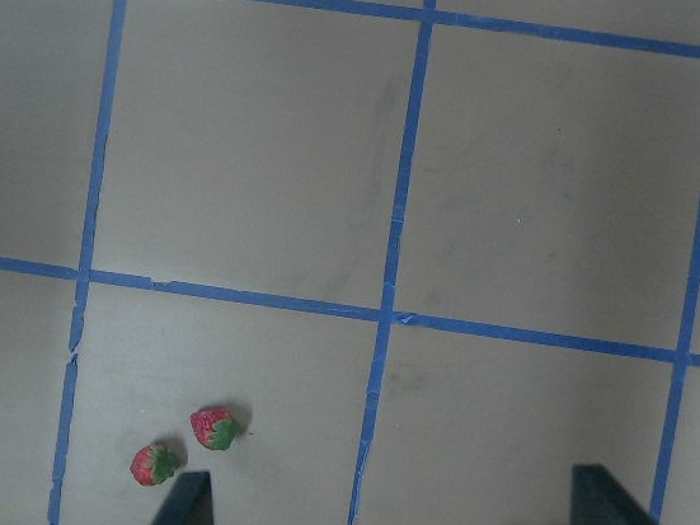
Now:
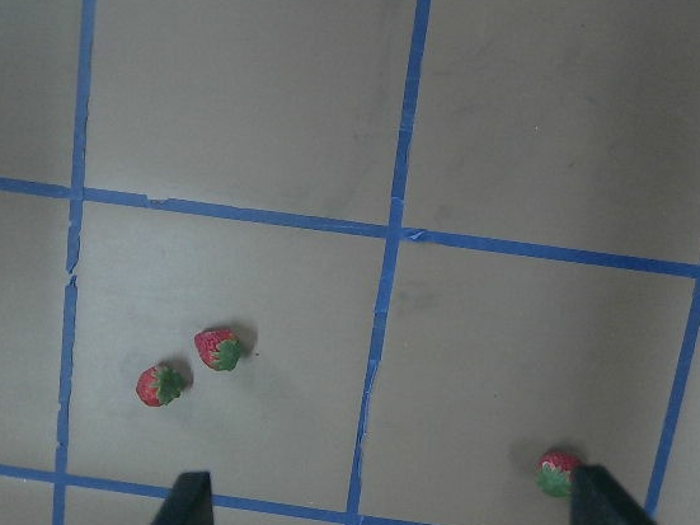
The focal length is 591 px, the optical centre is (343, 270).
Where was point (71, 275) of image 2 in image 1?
[73, 353]
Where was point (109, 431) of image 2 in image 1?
[101, 511]
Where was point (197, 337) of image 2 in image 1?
[193, 416]
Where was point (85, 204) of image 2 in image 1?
[91, 285]
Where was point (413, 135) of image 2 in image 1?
[404, 225]
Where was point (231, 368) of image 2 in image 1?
[226, 447]
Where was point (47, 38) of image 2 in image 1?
[64, 132]
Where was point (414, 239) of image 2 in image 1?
[405, 323]
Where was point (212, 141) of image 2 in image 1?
[215, 228]
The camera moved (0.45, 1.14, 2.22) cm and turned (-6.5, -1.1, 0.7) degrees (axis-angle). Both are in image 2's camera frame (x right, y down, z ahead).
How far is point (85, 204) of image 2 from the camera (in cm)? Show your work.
Match in image 1: (91, 285)
Lens distortion: small
Without the rotation = (91, 285) rotated by (6.5, 1.1, -0.7) degrees = (103, 221)
Shift in x = 103 - 85 = 18 px
Pixels from centre = 103 - 343 = -240 px
Depth = (focal length · move right - pixels from centre · move ahead) / shift = (591 · 0.45 - (-240) · 2.22) / 18 = (265.95 - (-532.8)) / 18 = 798.75 / 18 = 44.4 cm
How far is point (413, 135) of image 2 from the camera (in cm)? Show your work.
Match in image 1: (404, 225)
Lens distortion: small
Without the rotation = (404, 225) rotated by (6.5, 1.1, -0.7) degrees = (416, 156)
Shift in y = 156 - 135 = 21 px
Pixels from centre = 156 - 270 = -114 px
Depth = (focal length · move down - pixels from centre · move ahead) / shift = (591 · 1.14 - (-114) · 2.22) / 21 = (673.74 - (-253.08)) / 21 = 926.82 / 21 = 44.1 cm
